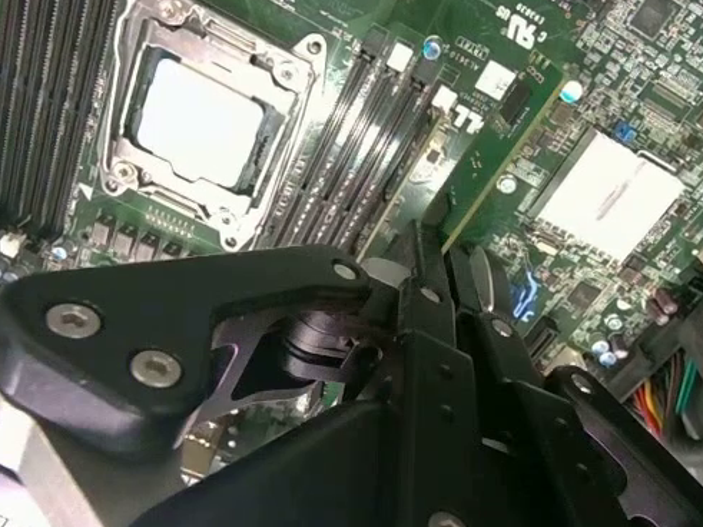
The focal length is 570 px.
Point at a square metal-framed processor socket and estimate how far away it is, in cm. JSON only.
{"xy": [199, 125], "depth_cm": 22.3}
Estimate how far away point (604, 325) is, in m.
0.271
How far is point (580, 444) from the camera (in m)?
0.093
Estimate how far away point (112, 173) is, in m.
0.237
